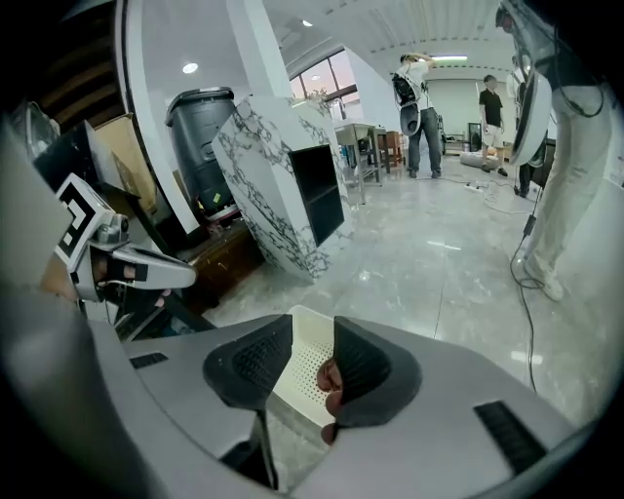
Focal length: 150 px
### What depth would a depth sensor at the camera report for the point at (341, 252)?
89.1 centimeters, roughly.

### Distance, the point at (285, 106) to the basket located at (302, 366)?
90.1 centimeters or so.

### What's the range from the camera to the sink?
I don't see the sink anywhere in the frame.

